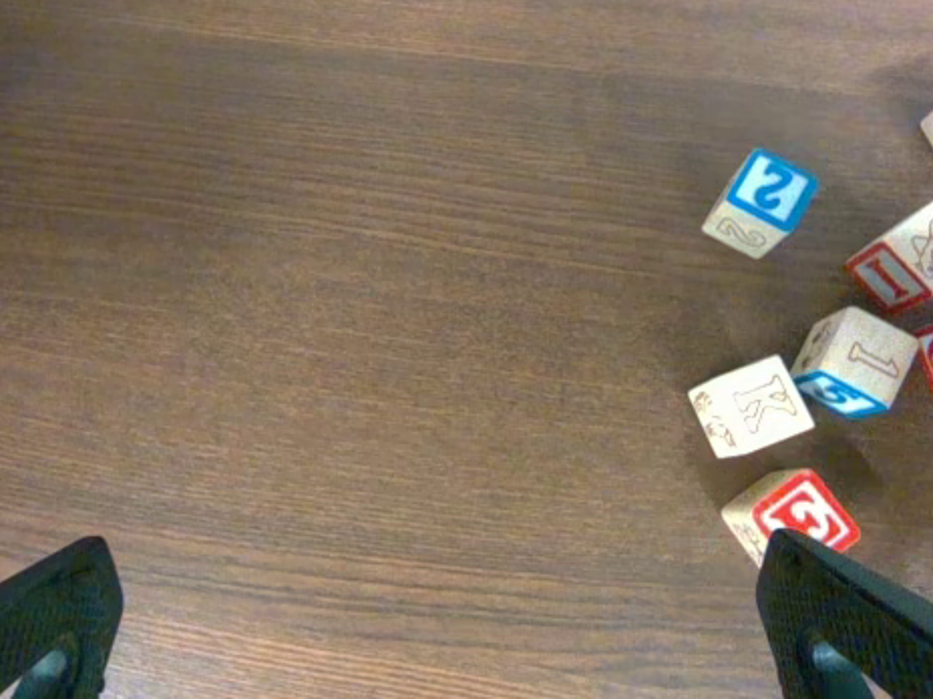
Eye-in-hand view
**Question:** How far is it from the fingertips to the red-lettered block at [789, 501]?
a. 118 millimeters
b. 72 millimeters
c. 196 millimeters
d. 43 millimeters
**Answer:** c

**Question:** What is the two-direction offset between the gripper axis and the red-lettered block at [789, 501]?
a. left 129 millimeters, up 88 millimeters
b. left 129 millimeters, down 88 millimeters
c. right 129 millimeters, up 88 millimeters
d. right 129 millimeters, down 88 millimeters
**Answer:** d

